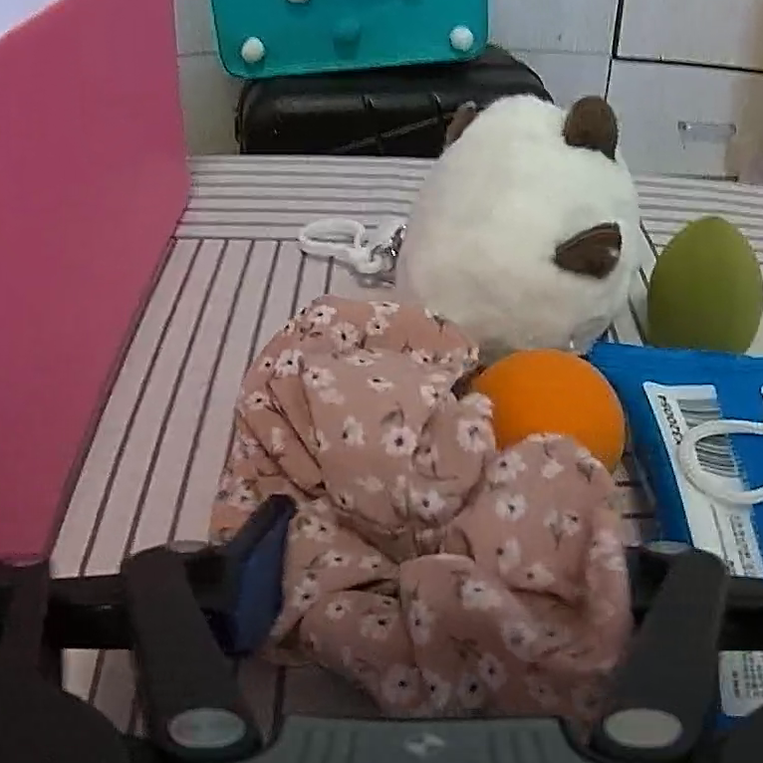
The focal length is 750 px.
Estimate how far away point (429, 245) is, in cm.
20.0
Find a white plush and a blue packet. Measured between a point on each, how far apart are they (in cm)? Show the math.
White plush: pixel (526, 245), depth ≈ 18.7 cm
Blue packet: pixel (745, 444), depth ≈ 17.7 cm
Offset in the image plane ≈ 7.6 cm
Depth offset = 18.7 - 17.7 = 1.0 cm
Straight-line distance = sqrt(offset in the image plane^2 + depth offset^2) = sqrt(7.6^2 + 1.0^2) = 7.7 cm
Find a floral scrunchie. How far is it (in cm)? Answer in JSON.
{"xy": [416, 494], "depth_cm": 12.1}
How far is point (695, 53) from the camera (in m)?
0.974
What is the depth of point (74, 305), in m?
0.180
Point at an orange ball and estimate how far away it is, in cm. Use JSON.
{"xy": [551, 404], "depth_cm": 16.0}
